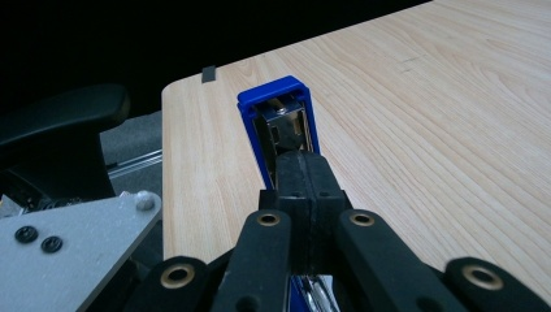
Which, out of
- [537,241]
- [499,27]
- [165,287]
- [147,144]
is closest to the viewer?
[165,287]

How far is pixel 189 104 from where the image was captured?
0.371 metres

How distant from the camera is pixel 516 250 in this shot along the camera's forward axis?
0.556 ft

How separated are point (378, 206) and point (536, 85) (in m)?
0.215

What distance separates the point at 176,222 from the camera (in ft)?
0.766

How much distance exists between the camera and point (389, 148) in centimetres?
24.9

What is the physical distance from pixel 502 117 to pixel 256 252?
286mm

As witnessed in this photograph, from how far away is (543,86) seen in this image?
0.882 ft

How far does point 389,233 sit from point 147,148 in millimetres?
1520

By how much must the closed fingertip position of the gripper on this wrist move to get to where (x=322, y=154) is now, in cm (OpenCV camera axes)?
(3.5, -0.8, 14.8)

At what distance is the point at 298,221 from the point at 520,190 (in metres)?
0.202

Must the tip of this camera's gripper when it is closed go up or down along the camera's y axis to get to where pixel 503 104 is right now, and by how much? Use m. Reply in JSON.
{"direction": "up", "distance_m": 0.054}

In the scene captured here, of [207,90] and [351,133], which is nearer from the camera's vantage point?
[351,133]

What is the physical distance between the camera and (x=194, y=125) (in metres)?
0.333

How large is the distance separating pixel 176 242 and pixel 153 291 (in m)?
0.181

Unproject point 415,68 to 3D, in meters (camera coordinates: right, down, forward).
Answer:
(0.166, -0.104, 0.333)

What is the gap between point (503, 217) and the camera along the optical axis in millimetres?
185

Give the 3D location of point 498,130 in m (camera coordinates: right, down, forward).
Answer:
(0.191, -0.021, 0.240)

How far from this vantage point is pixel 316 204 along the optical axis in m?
0.080

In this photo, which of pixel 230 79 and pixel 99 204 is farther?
pixel 230 79

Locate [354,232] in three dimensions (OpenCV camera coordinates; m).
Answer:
(0.019, 0.018, 0.067)

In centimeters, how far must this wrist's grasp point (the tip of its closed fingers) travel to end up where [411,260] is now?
6.0

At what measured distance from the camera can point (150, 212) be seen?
66mm

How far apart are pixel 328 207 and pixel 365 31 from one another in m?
0.425

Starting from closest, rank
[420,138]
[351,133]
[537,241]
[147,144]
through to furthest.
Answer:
1. [537,241]
2. [420,138]
3. [351,133]
4. [147,144]

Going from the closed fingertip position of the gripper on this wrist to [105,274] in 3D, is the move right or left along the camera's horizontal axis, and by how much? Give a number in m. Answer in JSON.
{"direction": "left", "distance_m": 0.042}

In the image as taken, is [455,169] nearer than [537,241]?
No
